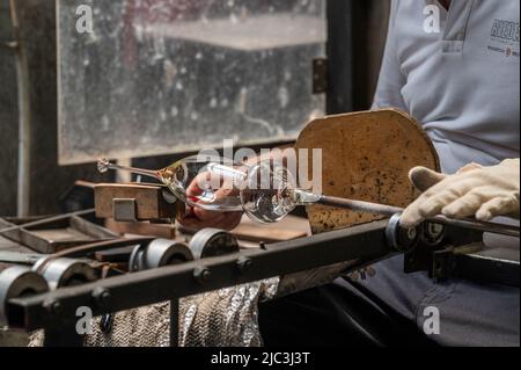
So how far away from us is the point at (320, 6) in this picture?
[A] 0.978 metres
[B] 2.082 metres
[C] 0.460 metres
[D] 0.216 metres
[B]

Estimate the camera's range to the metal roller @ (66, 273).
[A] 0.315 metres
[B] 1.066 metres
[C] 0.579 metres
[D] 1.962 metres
[B]

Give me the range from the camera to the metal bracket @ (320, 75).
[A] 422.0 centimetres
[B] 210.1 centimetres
[B]

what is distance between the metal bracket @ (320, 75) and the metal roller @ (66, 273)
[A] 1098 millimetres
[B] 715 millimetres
[A]

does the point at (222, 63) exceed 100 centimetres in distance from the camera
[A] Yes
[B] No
[A]

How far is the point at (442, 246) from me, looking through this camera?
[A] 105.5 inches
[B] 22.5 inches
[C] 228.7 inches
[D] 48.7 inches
[D]

